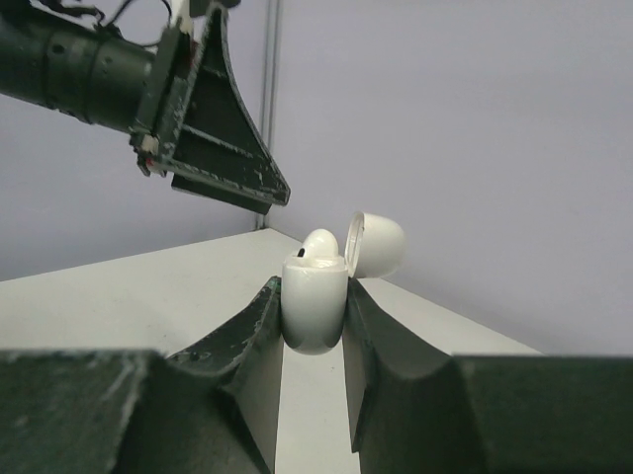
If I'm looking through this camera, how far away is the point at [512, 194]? ~61.0 centimetres
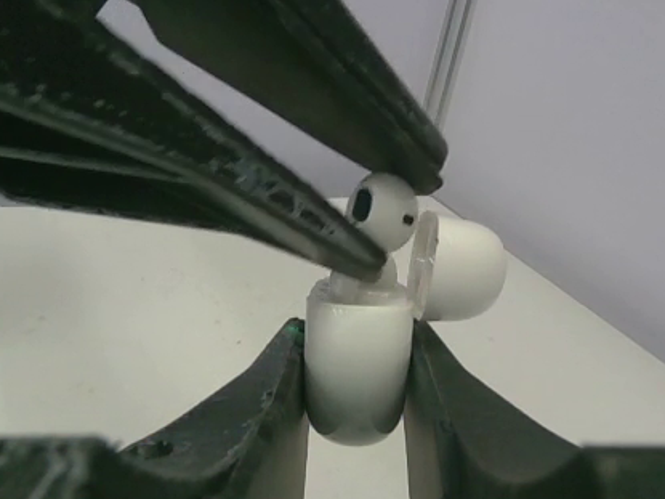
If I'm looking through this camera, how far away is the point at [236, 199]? ~9.4 centimetres
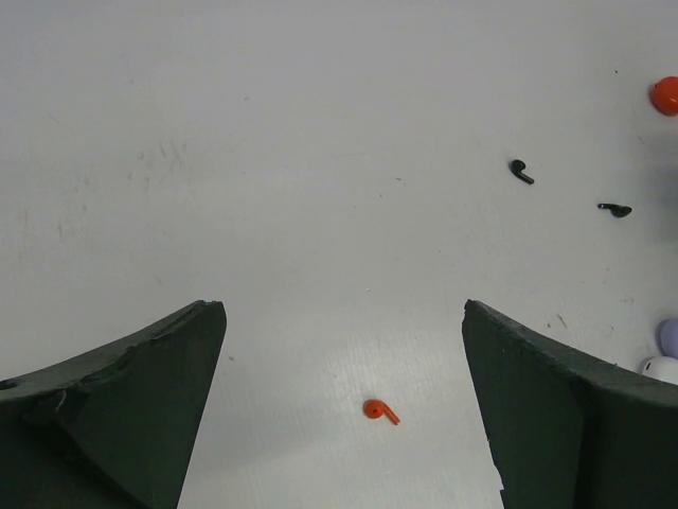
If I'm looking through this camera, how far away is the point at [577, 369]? ~8.4 centimetres
